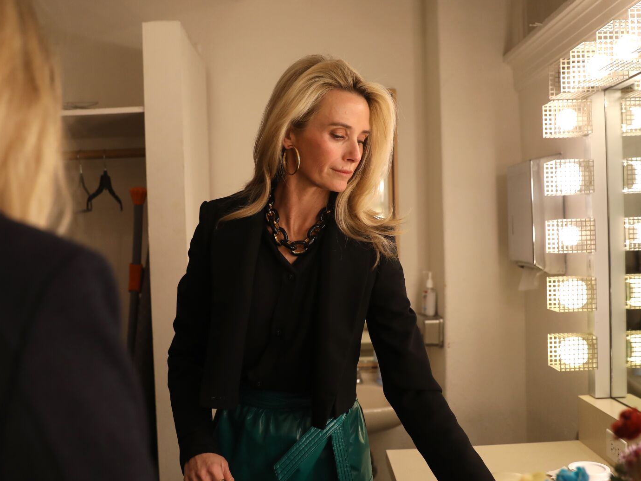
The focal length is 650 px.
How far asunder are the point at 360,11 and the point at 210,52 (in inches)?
27.9

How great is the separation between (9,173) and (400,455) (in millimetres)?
1724

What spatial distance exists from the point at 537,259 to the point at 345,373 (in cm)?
125

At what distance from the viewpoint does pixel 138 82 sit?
300cm

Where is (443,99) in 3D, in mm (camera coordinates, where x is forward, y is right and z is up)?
(2775, 512, 588)

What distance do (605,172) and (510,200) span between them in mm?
556

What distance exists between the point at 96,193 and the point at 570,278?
6.57ft

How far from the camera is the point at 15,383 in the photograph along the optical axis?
42cm

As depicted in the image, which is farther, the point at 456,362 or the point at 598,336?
the point at 456,362

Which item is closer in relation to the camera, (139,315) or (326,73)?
(326,73)

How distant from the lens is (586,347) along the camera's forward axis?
2061 mm

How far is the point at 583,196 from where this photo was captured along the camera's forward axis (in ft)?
7.06

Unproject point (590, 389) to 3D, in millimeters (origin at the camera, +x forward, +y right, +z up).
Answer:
(2116, 870, -482)

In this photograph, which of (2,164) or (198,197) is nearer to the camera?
(2,164)

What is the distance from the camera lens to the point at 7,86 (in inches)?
19.4

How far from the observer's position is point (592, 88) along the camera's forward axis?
1.99m

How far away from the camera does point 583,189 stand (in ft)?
6.70

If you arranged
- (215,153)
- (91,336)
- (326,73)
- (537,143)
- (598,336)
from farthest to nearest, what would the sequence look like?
1. (215,153)
2. (537,143)
3. (598,336)
4. (326,73)
5. (91,336)

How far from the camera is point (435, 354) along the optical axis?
9.57 feet

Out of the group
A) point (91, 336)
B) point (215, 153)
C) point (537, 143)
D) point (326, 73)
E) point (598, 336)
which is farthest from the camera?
point (215, 153)

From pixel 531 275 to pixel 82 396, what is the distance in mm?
2386

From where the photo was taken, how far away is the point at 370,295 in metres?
1.44

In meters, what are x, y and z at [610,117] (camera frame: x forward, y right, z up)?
(2.09, 0.91, 0.39)
